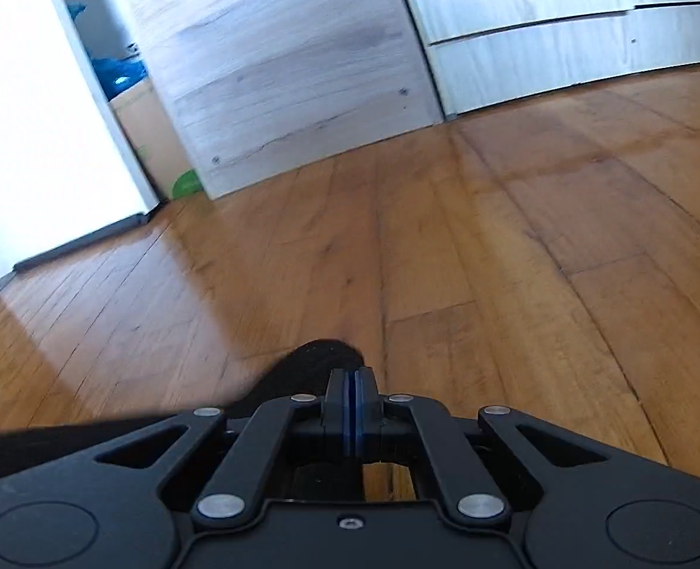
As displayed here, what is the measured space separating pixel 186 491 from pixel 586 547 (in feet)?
0.21

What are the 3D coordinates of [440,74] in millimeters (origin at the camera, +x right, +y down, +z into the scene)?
(154, -359, 682)

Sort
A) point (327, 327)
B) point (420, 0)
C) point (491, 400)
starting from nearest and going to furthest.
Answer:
point (491, 400), point (327, 327), point (420, 0)

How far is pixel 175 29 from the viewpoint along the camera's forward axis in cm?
64.6

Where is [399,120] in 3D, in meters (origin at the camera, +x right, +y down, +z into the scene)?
(0.086, -0.283, 0.722)

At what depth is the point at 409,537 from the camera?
52mm

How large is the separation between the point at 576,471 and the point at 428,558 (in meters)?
0.03

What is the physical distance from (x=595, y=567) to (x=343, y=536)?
34 mm

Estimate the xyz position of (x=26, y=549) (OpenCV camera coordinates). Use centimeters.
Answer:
(-4.3, 3.6, 3.9)

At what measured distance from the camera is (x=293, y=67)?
683 millimetres

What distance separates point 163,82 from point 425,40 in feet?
1.57

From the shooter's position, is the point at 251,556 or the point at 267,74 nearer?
the point at 251,556

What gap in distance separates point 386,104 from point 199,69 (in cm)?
34.2

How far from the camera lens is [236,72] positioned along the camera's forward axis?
0.69 metres

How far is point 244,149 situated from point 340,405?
29.60 inches

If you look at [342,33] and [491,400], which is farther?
[342,33]

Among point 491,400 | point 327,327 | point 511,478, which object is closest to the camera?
point 511,478

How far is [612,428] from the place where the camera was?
0.19 m

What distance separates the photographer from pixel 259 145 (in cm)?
76.6

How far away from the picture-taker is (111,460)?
0.07m

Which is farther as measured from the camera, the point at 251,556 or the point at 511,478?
the point at 511,478

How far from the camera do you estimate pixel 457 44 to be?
0.65 metres

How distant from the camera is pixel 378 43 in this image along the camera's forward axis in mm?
653
